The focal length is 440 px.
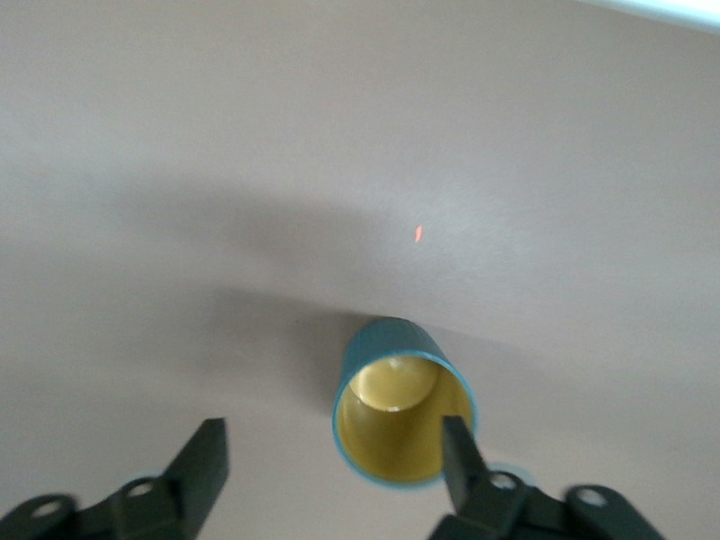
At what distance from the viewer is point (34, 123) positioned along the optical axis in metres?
0.31

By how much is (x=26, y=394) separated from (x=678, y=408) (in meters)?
0.50

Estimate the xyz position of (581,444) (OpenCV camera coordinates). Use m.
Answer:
(0.170, 0.135, 0.336)

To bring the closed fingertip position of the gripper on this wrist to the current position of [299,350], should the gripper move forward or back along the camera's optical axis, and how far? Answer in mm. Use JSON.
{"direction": "forward", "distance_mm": 165}

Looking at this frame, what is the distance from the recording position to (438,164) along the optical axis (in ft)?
1.03

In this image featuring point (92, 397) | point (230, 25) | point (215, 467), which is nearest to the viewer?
point (215, 467)

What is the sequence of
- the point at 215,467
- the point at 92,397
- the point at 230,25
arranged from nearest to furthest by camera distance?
the point at 215,467 < the point at 230,25 < the point at 92,397

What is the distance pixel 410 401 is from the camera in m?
0.33

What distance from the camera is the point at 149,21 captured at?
303 mm

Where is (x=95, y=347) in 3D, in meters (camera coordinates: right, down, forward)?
(-0.204, 0.057, 0.329)

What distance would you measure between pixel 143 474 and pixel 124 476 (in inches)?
0.61

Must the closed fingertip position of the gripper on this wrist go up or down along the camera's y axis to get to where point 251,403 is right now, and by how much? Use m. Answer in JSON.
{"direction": "down", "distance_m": 0.041}

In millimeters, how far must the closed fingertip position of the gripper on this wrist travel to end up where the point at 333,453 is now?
193

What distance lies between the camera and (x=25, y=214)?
31.8cm

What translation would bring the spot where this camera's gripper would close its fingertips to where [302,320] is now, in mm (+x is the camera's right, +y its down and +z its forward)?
(-35, -24, 162)

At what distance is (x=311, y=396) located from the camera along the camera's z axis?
332 mm

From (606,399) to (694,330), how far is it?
8.4 cm

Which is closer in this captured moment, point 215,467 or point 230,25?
point 215,467

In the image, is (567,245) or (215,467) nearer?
(215,467)

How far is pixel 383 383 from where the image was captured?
32.7 centimetres

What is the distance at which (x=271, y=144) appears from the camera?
0.31m

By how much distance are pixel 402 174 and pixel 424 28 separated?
0.10 metres

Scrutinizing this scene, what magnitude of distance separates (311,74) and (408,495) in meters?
0.33

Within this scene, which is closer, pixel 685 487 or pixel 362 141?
pixel 362 141

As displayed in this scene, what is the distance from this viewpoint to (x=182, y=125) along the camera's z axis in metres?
0.31

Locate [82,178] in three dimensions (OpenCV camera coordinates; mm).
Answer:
(-205, -68, 315)

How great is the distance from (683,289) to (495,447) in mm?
184
